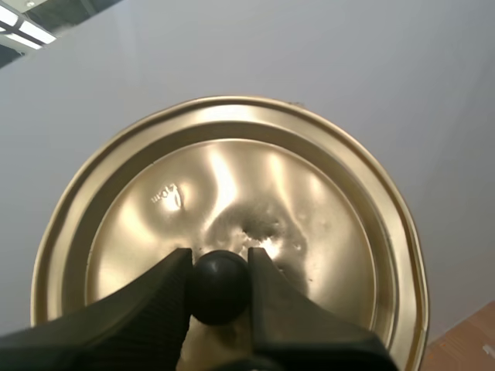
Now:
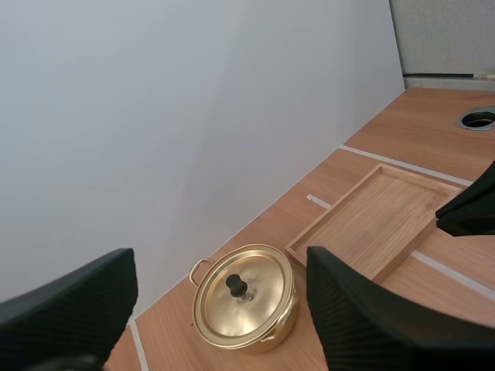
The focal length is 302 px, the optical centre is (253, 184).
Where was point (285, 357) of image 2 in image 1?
out of view
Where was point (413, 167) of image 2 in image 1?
out of view
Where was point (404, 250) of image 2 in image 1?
out of view
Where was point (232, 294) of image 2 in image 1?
out of view
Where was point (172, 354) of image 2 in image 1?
out of view
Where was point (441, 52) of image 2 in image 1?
out of view
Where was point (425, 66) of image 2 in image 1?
out of view
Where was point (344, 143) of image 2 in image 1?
out of view
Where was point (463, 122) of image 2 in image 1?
out of view
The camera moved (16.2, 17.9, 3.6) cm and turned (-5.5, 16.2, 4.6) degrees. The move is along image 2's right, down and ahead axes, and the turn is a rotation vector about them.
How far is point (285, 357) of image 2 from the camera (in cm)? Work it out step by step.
Match in image 1: out of view, so can't triangulate
Depth ~ 42.3 cm
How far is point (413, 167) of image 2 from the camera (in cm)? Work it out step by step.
Match in image 1: out of view, so can't triangulate
Depth ~ 58.2 cm
